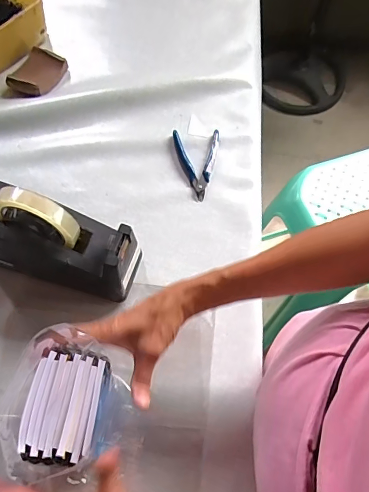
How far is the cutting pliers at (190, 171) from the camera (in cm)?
59.0
